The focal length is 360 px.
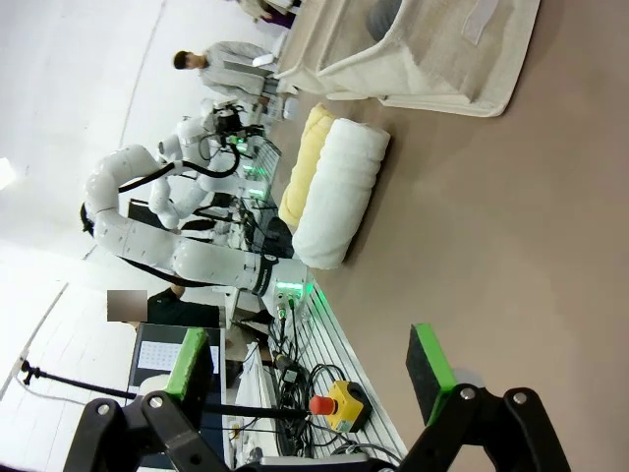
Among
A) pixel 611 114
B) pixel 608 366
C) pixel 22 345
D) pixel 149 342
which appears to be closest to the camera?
pixel 608 366

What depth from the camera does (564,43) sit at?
0.215 m

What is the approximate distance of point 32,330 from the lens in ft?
9.543

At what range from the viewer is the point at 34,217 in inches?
154.94

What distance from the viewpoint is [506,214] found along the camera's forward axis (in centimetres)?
26.5

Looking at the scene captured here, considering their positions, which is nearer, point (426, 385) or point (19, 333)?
point (426, 385)

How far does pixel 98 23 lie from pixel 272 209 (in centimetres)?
399.0

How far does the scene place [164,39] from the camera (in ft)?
12.662

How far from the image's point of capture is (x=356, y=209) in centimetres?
47.7

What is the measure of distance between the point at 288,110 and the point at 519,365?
197.5 centimetres

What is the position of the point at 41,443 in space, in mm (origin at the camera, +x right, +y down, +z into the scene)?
(-2402, 1758, 2063)

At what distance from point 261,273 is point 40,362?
10.808 feet

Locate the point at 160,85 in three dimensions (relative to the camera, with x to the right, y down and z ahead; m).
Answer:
(-2.043, -2.070, 4.061)

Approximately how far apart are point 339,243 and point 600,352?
1.191 ft

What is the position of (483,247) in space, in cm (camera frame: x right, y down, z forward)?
(14.3, 0.4, 28.4)

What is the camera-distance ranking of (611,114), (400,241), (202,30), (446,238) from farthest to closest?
1. (202,30)
2. (400,241)
3. (446,238)
4. (611,114)

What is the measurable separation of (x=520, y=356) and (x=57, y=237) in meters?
5.477

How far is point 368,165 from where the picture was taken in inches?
18.00

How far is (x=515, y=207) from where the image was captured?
0.256m

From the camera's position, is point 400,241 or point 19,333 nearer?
point 400,241

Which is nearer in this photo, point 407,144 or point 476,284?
point 476,284

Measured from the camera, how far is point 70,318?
131.75 inches

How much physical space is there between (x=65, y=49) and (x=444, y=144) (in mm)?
5221
